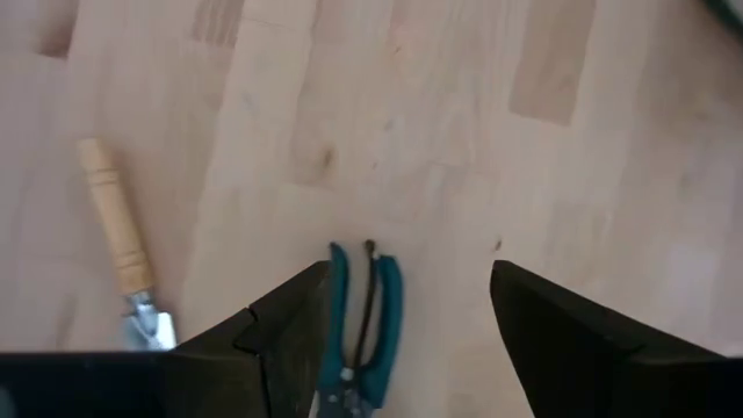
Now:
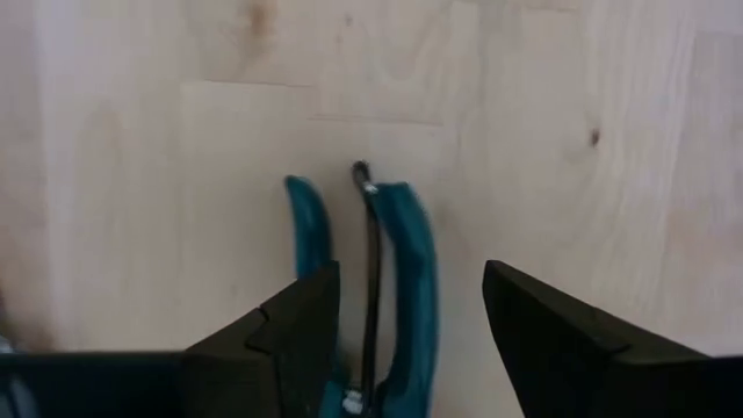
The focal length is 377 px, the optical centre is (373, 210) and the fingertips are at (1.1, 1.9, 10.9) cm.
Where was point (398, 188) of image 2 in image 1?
[389, 258]
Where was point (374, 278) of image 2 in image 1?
[368, 304]
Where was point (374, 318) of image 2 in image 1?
[365, 329]
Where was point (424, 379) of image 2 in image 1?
[389, 365]
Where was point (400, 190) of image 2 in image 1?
[390, 259]
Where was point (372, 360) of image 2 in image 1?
[360, 353]
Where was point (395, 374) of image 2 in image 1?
[373, 360]
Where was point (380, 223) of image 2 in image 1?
[377, 276]
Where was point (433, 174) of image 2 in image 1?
[409, 253]
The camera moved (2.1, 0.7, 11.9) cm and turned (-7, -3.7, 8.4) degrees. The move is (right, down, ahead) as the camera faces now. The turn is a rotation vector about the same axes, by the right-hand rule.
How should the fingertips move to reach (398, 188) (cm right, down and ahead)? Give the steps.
Match in image 1: (389, 258)
Lens distortion: small
With the camera's turn undone = (389, 258) rotated by (7, 3.7, -8.4) degrees = (417, 207)
Parallax in x = 417 - 398 = 19 px
Pixels from centre = 417 - 373 = 44 px
Depth = (focal length * move right - pixels from centre * move ahead) / parallax = (377 * 2.1 - 44 * 11.9) / 19 = (791.7 - 523.6) / 19 = 268.1 / 19 = 14.1 cm
Right of the camera = (x - centre x) * depth / focal length = (398 - 373) * 14.1 / 377 = 0.9 cm
Down from the camera = (y - centre y) * depth / focal length = (188 - 210) * 14.1 / 377 = -0.8 cm
Offset = (right, down, depth) - fingertips = (0.9, -0.8, 14.1) - (1.1, 1.9, 10.9) = (-0.2, -2.7, 3.2) cm
Between the fingers? no
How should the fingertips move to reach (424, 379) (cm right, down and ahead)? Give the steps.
Match in image 1: (389, 365)
Lens distortion: small
With the camera's turn undone = (389, 365) rotated by (7, 3.7, -8.4) degrees = (431, 309)
Parallax in y = 309 - 379 = -70 px
Pixels from centre = 309 - 210 = 99 px
Depth = (focal length * move down - pixels from centre * move ahead) / parallax = (377 * 0.7 - 99 * 11.9) / (-70) = (263.9 - 1178.1) / (-70) = -914.2 / (-70) = 13.1 cm
Right of the camera = (x - centre x) * depth / focal length = (424 - 373) * 13.1 / 377 = 1.8 cm
Down from the camera = (y - centre y) * depth / focal length = (379 - 210) * 13.1 / 377 = 5.9 cm
Offset = (right, down, depth) - fingertips = (1.8, 5.9, 13.1) - (1.1, 1.9, 10.9) = (0.7, 4.0, 2.2) cm
Between the fingers? no
